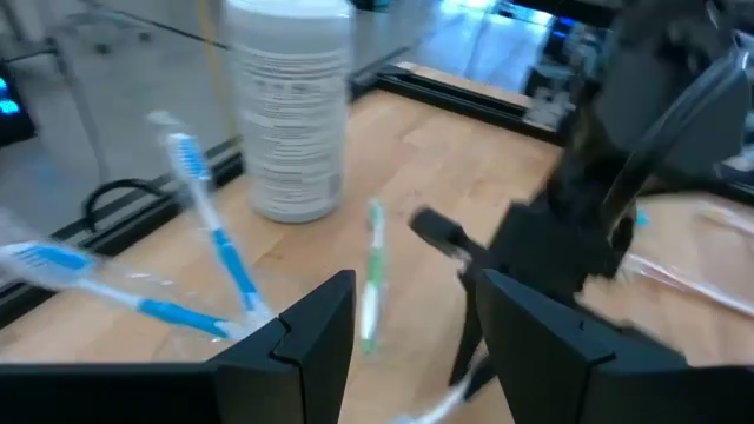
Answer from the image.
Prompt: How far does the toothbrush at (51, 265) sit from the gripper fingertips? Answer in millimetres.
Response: ~164 millimetres.

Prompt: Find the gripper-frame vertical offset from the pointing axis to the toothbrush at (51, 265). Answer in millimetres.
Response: Down by 22 millimetres.

